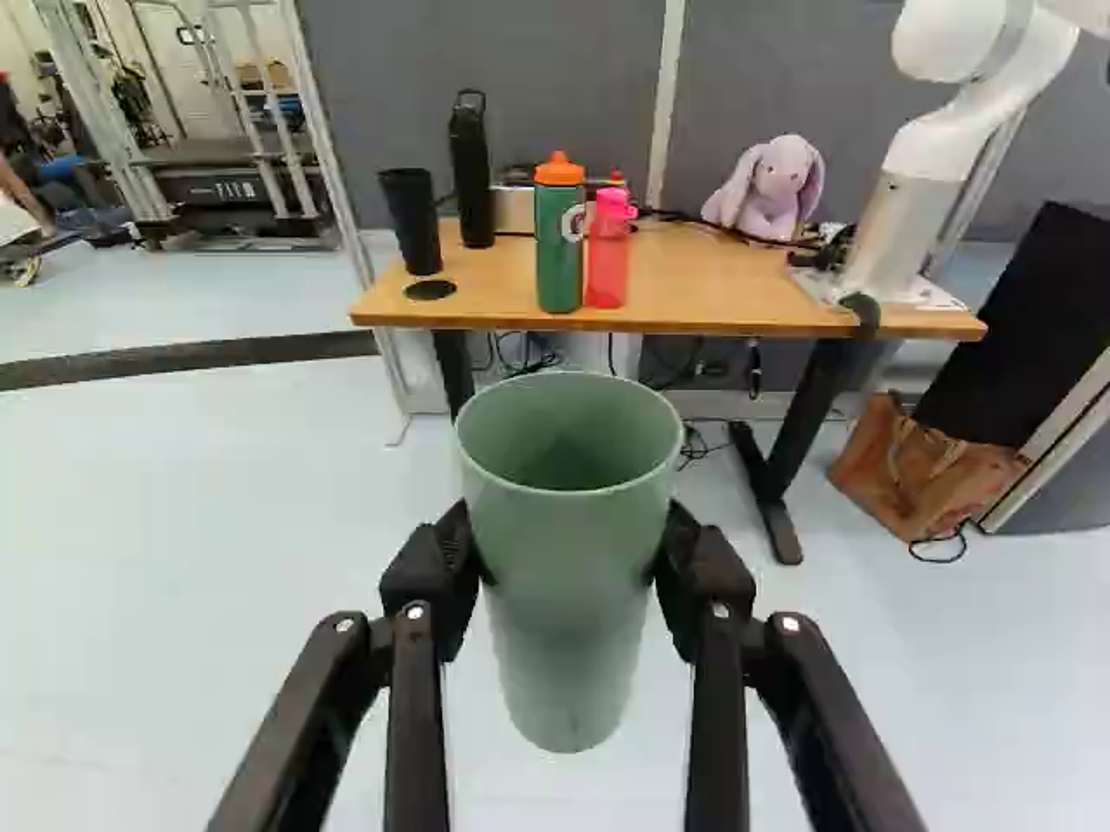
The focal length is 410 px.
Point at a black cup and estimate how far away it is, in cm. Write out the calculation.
Pixel: (406, 186)
Edges: (393, 224), (436, 218)
Apparent span = √((436 - 393)² + (224 - 218)²) = 43 px
Real span ≈ 7.5 cm
Distance from the camera = focal length · real span / apparent span = 410 · 7.5 / 43 = 71.5 cm
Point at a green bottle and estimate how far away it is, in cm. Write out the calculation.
Pixel: (561, 181)
Edges: (536, 232), (581, 232)
Apparent span = 581 - 536 = 45 px
Real span ≈ 6.6 cm
Distance from the camera = focal length · real span / apparent span = 410 · 6.6 / 45 = 60.1 cm
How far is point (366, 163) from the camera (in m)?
1.077
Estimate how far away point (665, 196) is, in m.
1.116
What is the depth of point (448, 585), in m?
0.130
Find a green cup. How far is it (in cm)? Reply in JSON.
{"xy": [568, 455], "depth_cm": 19.0}
